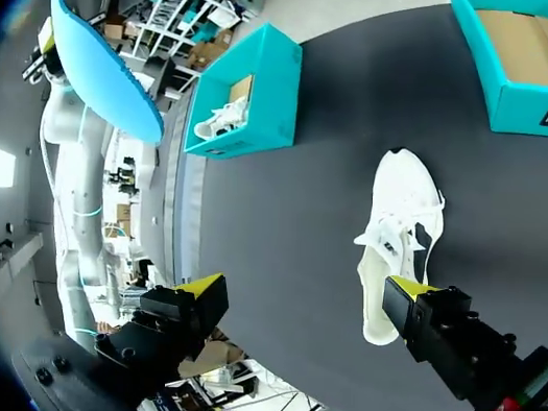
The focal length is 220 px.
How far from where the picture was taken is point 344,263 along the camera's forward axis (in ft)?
1.28

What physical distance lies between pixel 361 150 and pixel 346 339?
0.38 metres

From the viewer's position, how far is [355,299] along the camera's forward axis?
36.9 centimetres

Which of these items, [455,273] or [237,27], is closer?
[455,273]

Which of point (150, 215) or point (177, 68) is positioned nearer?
point (150, 215)

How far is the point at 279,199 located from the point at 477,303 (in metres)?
0.47

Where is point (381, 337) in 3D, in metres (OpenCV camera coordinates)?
(0.134, 0.177, 0.225)

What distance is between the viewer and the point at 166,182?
1332 millimetres

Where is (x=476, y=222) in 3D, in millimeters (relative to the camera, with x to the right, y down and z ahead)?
(296, 30, 221)

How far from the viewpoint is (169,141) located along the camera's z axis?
1.38 m

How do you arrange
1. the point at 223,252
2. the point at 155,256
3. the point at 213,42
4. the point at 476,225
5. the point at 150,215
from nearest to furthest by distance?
the point at 476,225
the point at 223,252
the point at 155,256
the point at 150,215
the point at 213,42

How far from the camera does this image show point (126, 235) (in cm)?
362.1

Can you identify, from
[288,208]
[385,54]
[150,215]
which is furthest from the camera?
[150,215]

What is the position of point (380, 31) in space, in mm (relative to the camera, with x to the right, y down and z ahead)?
(220, -391, 331)

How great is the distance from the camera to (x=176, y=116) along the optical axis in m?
1.32

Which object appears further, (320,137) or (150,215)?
(150,215)

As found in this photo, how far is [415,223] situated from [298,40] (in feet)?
6.87

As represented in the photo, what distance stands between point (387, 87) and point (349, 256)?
33.5 cm

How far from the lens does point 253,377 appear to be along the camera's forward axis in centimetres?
178.7

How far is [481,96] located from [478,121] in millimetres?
50

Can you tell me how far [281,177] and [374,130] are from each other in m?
0.25

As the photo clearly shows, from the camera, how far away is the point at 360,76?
374mm

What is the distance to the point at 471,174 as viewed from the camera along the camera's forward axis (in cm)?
22.9
